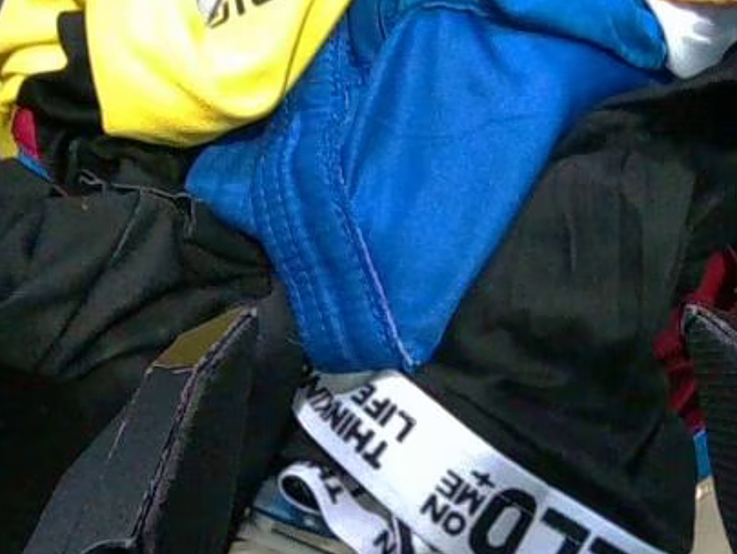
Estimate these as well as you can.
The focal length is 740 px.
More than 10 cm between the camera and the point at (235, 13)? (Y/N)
Y
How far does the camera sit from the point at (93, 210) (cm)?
21.5 cm
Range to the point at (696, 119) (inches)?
8.5 in
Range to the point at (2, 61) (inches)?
11.0 in
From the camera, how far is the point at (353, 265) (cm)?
22.3 cm
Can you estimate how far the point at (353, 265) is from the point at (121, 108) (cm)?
8.9 cm
